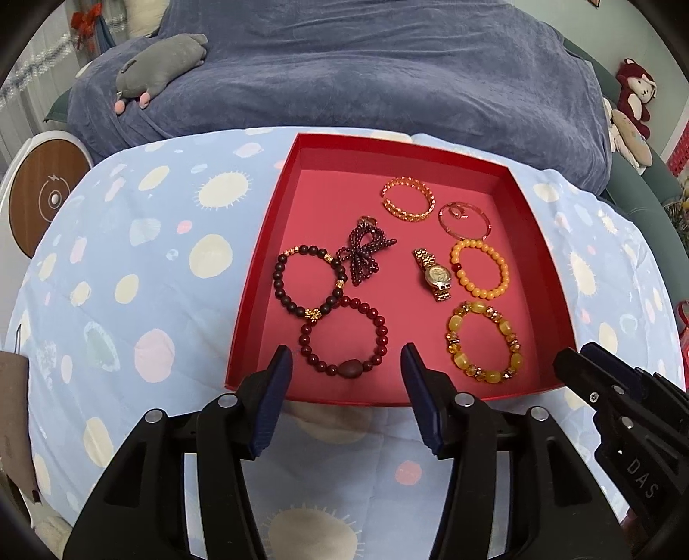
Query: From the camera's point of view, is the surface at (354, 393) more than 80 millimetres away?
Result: yes
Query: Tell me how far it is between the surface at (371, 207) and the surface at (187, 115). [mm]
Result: about 767 millimetres
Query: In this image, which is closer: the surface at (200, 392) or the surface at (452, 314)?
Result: the surface at (200, 392)
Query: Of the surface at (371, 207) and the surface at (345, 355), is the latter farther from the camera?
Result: no
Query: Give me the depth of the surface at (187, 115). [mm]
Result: about 602 millimetres
